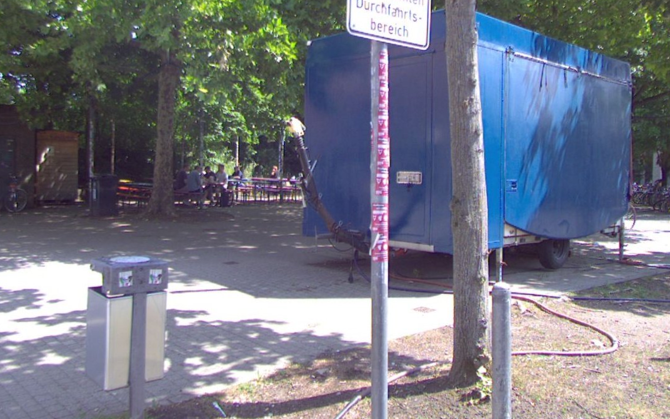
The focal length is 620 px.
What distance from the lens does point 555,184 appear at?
26.7 feet

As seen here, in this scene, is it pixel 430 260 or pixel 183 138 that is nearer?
pixel 430 260

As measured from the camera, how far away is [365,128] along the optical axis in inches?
301

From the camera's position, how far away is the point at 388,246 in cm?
772

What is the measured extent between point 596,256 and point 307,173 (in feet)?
19.6

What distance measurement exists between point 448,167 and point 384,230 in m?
1.15

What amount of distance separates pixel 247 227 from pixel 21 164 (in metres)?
9.62

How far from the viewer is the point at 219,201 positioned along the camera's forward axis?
20.2 metres

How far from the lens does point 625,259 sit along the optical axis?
32.1ft

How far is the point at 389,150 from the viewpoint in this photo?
7375mm

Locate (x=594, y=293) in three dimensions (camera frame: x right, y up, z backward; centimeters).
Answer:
(289, -90, -716)

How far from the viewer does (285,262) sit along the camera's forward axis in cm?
843

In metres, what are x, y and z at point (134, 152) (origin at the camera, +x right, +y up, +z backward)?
(-8.61, 2.34, -26.10)

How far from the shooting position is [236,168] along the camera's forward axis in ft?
84.6

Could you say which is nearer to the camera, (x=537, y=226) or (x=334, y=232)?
(x=334, y=232)

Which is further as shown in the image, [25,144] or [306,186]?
[25,144]

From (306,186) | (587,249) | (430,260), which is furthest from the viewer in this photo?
(587,249)

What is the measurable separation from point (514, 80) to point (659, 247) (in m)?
6.41

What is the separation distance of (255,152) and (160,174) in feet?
50.7

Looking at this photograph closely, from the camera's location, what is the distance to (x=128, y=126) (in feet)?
94.0

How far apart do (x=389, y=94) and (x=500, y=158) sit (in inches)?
57.4

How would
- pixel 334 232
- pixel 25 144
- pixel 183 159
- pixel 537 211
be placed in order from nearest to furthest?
pixel 334 232 → pixel 537 211 → pixel 25 144 → pixel 183 159

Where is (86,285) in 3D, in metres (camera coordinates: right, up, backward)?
(-2.66, -0.78, -6.52)
